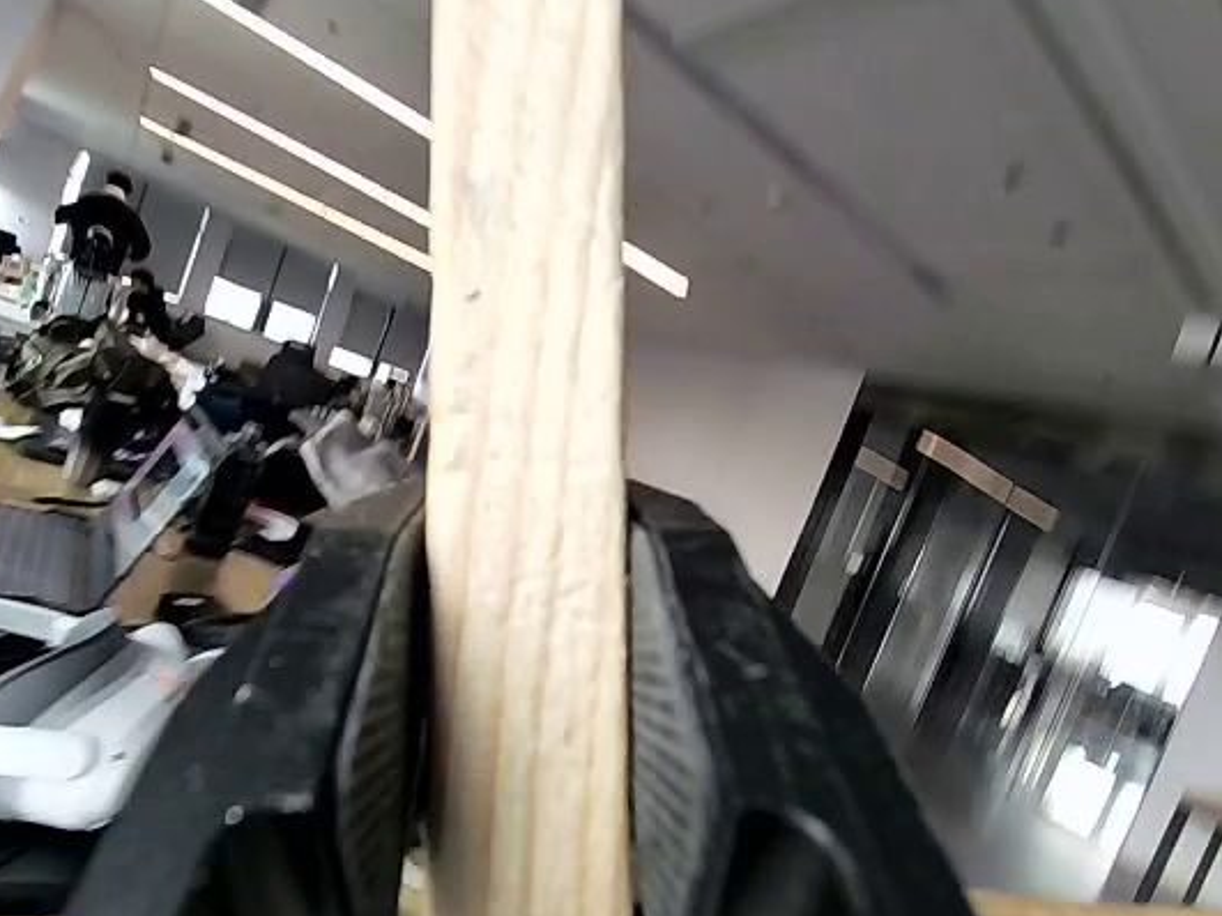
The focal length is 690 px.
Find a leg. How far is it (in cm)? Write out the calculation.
Location: (528, 254)
Endpoints: (429, 460), (622, 460)
Size in the image = 622 − 429 = 193 px
Physical size ≈ 2.2 cm
Depth = focal length × physical size ÷ size in the image = 690 × 2.2 ÷ 193 = 7.9 cm
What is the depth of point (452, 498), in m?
0.08
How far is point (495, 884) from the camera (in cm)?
7.4
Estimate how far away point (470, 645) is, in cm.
7.5
